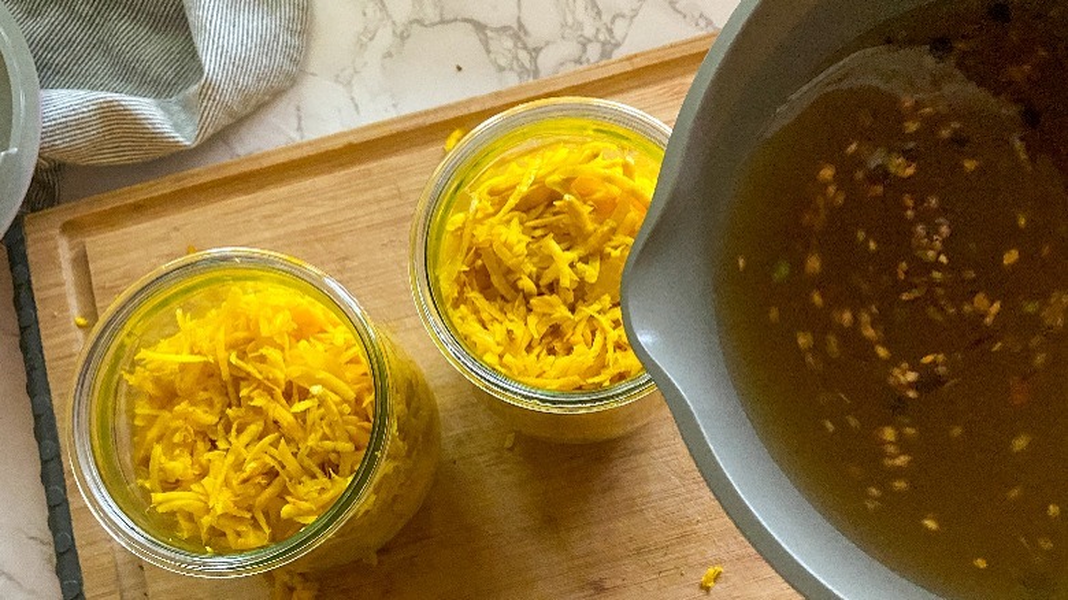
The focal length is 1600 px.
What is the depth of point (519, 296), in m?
0.512
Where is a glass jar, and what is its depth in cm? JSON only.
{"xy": [112, 423], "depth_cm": 52.2}
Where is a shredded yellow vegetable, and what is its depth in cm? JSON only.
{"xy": [251, 417], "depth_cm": 50.8}
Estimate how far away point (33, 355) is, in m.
0.585
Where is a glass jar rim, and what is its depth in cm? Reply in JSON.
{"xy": [86, 417], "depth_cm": 51.0}
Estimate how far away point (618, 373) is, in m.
0.503
